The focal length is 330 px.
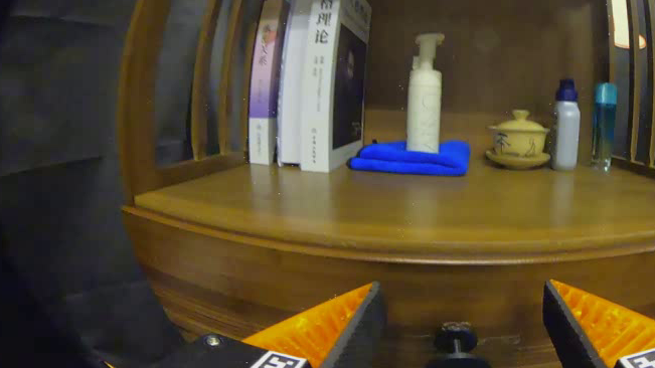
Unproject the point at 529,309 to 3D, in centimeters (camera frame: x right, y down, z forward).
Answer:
(11.2, 9.2, 15.9)

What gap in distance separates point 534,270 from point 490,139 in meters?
0.369

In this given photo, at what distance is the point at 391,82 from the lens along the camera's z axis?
0.490 meters

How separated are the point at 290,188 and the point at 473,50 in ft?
1.226

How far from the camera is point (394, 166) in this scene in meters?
0.366

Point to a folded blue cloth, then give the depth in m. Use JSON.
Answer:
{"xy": [411, 157], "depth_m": 0.368}

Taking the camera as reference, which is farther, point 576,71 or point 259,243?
point 576,71

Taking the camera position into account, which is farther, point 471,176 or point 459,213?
point 471,176

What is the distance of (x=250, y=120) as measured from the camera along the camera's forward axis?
406 millimetres

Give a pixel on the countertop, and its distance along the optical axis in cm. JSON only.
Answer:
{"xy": [453, 211], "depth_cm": 23.3}

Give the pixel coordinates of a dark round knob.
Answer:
(458, 356)

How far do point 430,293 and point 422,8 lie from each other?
48.3 cm

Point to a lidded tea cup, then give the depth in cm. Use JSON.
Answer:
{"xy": [518, 141], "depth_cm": 35.2}

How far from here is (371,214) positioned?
0.237 metres

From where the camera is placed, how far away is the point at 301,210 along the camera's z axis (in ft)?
0.815

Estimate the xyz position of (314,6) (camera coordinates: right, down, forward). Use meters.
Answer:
(-0.034, -0.225, 0.330)

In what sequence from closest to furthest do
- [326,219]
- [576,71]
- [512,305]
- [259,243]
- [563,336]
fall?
[563,336], [512,305], [259,243], [326,219], [576,71]

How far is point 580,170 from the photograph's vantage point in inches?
13.24

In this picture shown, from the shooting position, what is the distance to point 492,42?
16.68 inches

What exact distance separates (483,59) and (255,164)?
0.382 meters

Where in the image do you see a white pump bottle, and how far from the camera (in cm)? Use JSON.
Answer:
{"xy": [425, 96], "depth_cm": 38.0}

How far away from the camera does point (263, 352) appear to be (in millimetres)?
90
